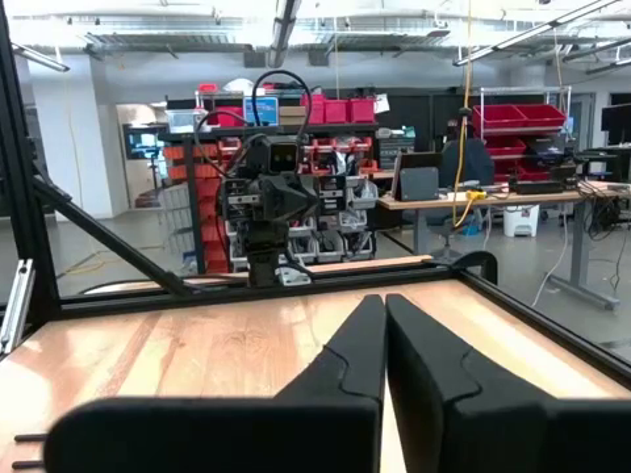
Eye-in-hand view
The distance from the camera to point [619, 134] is 486 centimeters.
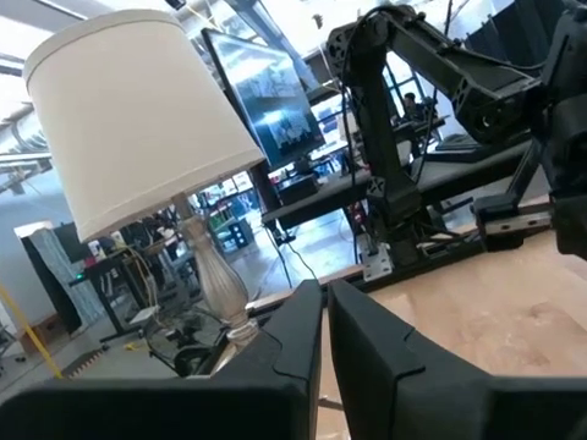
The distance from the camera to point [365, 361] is 7 centimeters.
